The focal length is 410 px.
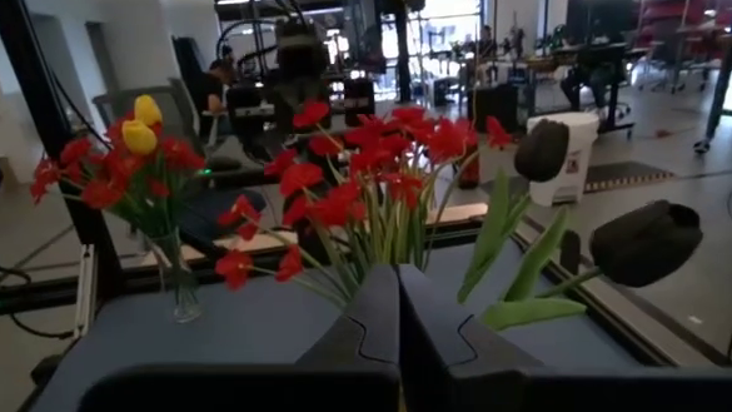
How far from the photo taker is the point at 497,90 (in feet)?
15.221

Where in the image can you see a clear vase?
(182,291)

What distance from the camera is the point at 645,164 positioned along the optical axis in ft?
11.129

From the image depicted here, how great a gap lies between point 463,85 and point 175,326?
468.0 centimetres

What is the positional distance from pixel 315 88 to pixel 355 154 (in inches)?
7.99

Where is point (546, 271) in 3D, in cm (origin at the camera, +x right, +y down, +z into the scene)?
(28.6, 10.4, 64.8)

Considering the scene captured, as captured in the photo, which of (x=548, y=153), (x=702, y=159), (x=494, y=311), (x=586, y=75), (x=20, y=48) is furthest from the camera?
(x=586, y=75)

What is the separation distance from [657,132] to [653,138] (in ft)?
0.741

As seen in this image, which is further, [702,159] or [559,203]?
[702,159]

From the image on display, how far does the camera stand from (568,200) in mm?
2944

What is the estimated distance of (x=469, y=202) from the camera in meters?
3.108

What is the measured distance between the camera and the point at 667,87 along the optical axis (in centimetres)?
483.7

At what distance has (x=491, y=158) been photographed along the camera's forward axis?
3.971 meters

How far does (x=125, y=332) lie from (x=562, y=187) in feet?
9.563

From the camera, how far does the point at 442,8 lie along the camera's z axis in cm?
455.1

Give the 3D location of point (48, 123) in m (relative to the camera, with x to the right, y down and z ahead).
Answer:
(-0.469, -0.122, 0.584)

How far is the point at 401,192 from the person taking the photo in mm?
324

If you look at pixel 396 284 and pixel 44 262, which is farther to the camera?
pixel 44 262
